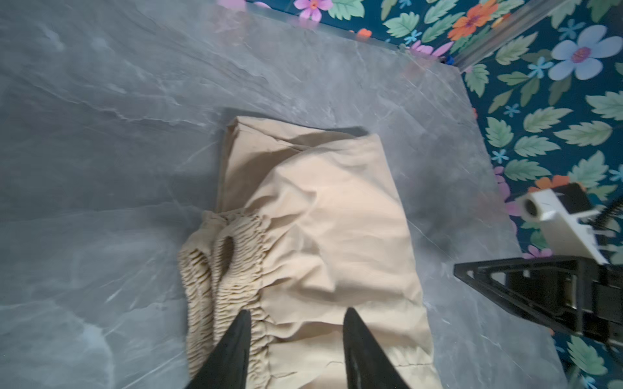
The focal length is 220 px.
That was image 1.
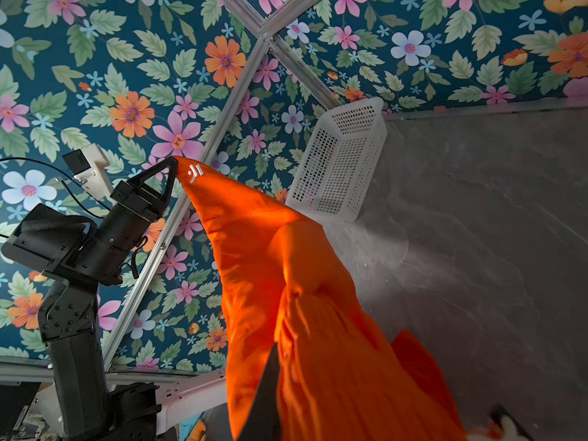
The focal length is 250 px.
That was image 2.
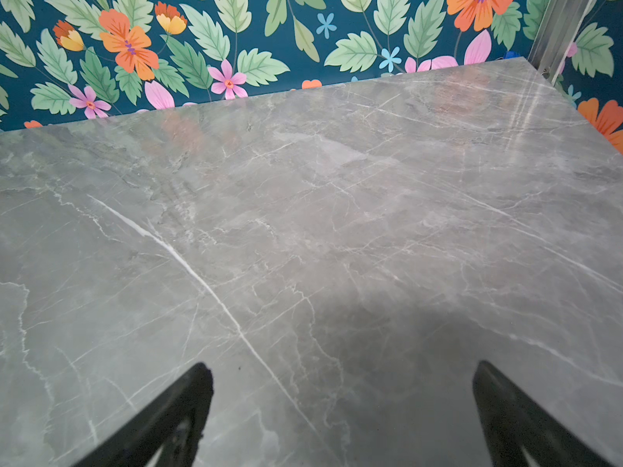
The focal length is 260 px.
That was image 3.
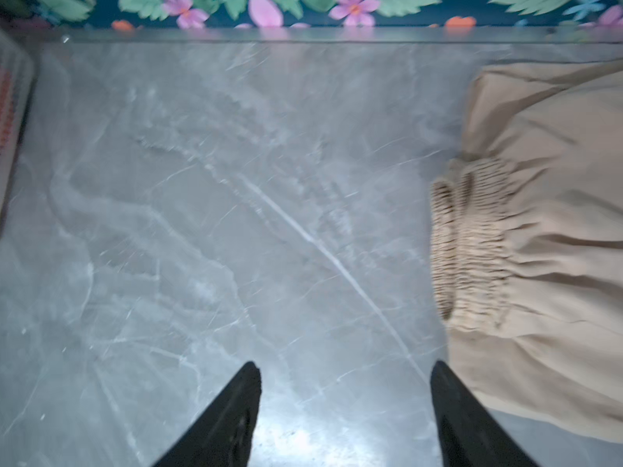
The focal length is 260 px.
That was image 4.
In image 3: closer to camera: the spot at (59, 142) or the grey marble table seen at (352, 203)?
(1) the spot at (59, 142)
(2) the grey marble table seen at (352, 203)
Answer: (2)
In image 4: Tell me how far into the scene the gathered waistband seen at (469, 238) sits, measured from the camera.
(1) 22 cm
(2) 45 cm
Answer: (1)
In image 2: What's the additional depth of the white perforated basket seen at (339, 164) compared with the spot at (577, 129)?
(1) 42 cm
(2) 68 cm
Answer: (1)
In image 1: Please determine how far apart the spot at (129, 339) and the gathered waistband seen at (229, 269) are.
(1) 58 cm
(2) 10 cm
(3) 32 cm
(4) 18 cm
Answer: (2)
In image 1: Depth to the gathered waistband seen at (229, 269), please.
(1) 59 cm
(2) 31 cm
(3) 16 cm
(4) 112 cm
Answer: (3)
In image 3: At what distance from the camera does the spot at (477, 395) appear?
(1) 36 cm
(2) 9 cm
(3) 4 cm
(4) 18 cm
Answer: (2)
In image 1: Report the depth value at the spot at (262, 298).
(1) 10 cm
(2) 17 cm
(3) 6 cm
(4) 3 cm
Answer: (2)
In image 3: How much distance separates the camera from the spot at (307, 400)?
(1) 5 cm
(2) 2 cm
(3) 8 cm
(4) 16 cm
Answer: (4)
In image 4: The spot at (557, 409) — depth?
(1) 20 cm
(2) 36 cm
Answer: (1)
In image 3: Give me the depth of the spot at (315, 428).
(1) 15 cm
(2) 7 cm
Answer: (1)
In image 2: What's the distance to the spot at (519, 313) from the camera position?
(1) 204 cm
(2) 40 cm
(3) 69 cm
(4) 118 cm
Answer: (2)
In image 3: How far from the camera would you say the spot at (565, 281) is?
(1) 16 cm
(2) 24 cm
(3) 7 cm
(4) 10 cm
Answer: (1)
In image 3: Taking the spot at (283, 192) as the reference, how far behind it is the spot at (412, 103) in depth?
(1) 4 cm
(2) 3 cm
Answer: (1)
